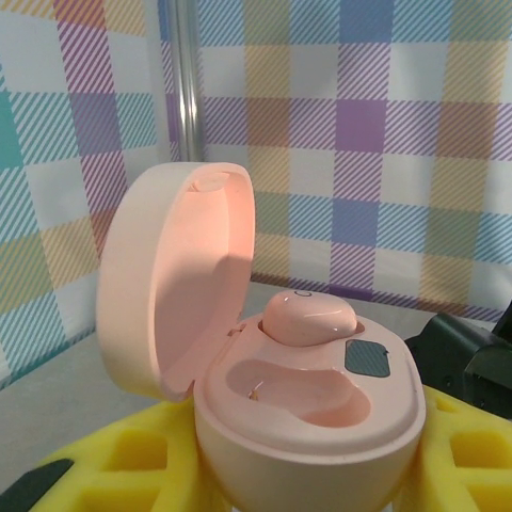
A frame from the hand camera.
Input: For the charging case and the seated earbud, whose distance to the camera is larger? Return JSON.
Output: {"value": "seated earbud"}
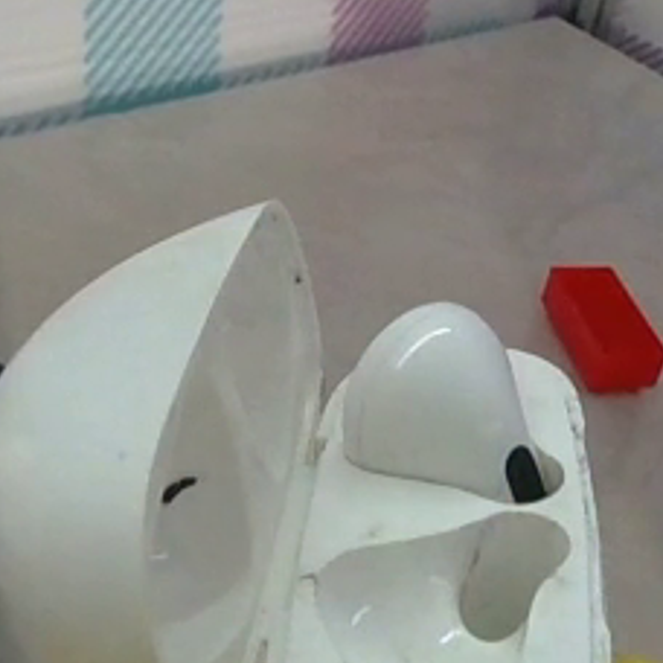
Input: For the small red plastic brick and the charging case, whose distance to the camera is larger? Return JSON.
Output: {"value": "small red plastic brick"}
